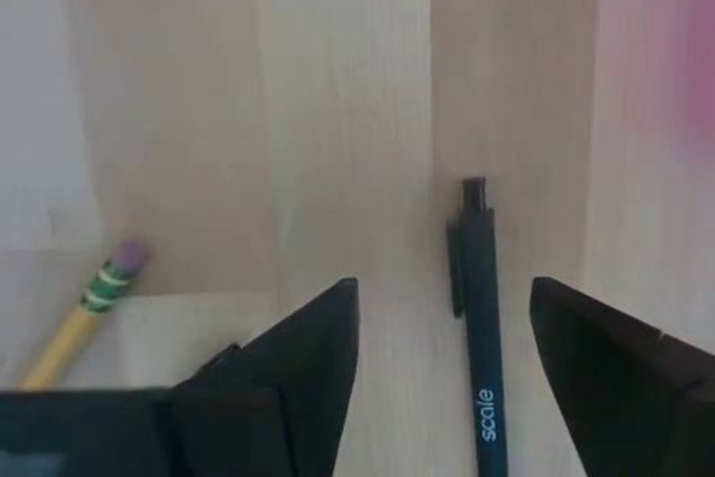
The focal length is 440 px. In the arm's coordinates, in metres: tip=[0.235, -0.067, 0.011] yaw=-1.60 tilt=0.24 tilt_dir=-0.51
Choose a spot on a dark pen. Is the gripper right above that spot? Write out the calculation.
Dark pen: at (480, 329)
Where the gripper would land: (426, 281)
Gap right in the image ≈ 0.017 m
Gap up in the image ≈ -0.015 m
Image right, in the arm's axes = (cos(yaw), sin(yaw)) = (cos(-1.60), sin(-1.60)) = (-0.029, -1.000)
Image up, in the arm's axes = (-sin(yaw), cos(yaw)) = (1.000, -0.029)
Move = gap right × image right + gap up × image up = 0.017 × (-0.029, -1.000) + (-0.015) × (1.000, -0.029) = (-0.015, -0.017) m
New position = tip + move = (0.235, -0.067) + (-0.015, -0.017) = (0.220, -0.084) m
Distance to move = √((-0.015)² + (-0.017)²) = 0.023 m
Lined up (within 0.02 m)? 0.023 ≥ 0.02, so no
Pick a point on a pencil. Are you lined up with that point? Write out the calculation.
Pencil: at (84, 315)
Where the gripper would land: (426, 281)
Gap right in the image ≈ -0.096 m
Gap up in the image ≈ -0.007 m
Image right, in the arm's axes = (cos(yaw), sin(yaw)) = (cos(-1.60), sin(-1.60)) = (-0.029, -1.000)
Image up, in the arm's axes = (-sin(yaw), cos(yaw)) = (1.000, -0.029)
Move = gap right × image right + gap up × image up = -0.096 × (-0.029, -1.000) + (-0.007) × (1.000, -0.029) = (-0.004, 0.096) m
New position = tip + move = (0.235, -0.067) + (-0.004, 0.096) = (0.231, 0.029) m
Distance to move = √((-0.004)² + 0.096²) = 0.096 m
Lined up (within 0.02 m)? 0.096 ≥ 0.02, so no
